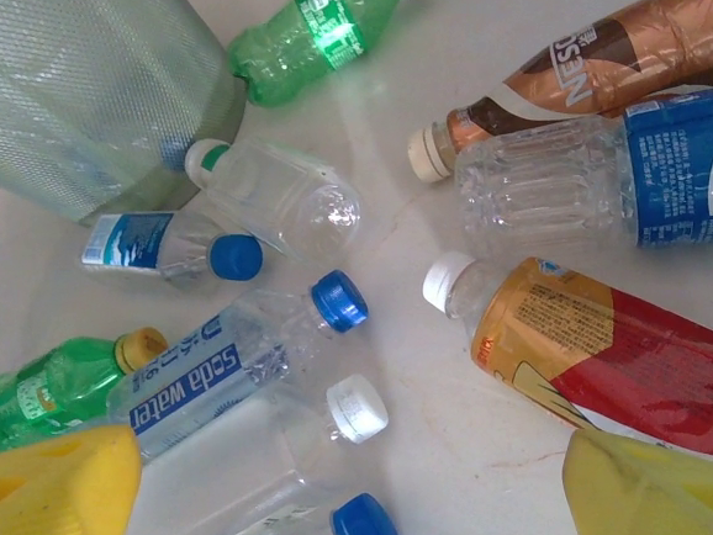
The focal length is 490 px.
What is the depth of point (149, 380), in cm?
27.3
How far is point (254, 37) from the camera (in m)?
0.362
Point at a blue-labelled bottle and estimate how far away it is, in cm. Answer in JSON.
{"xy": [595, 169], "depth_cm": 20.0}
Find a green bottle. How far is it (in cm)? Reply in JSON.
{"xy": [323, 27], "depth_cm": 34.5}
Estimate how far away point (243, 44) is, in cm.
36.7
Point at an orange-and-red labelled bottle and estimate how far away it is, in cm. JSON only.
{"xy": [595, 354], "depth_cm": 17.4}
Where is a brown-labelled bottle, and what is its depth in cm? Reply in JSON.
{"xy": [607, 52], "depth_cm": 22.0}
